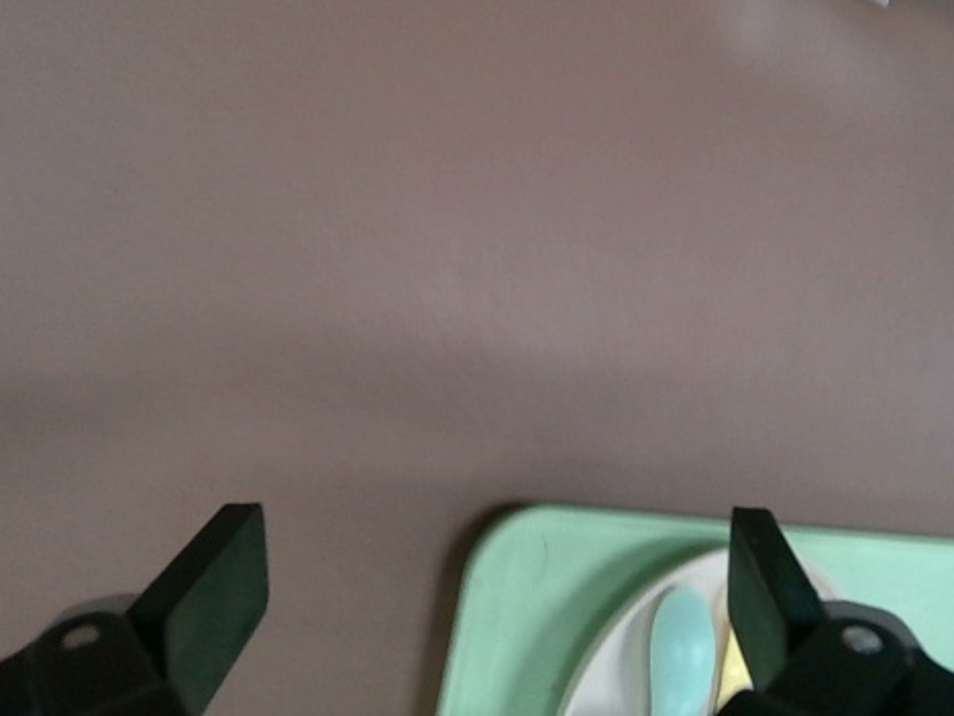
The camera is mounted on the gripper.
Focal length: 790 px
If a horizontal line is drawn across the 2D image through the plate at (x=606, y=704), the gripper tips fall above it.
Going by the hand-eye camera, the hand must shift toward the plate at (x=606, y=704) down.
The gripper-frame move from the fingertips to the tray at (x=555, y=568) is 14 millimetres to the right, 95 millimetres down and 188 millimetres forward.
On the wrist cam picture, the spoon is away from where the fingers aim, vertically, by 142 millimetres down.
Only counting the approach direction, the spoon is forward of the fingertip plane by 208 millimetres.
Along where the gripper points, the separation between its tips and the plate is 190 millimetres.
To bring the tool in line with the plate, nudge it right.
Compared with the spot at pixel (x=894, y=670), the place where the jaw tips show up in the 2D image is higher.
